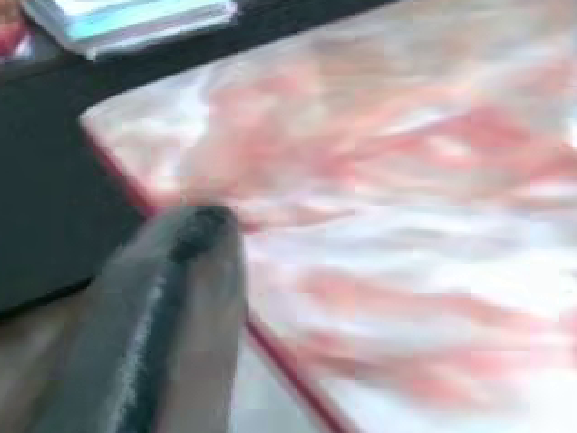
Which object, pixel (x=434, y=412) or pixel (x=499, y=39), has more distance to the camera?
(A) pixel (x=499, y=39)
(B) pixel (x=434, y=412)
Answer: A
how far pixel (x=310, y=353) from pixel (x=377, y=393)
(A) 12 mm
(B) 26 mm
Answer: B
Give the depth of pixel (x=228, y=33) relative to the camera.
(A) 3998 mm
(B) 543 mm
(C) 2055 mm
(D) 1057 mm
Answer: D
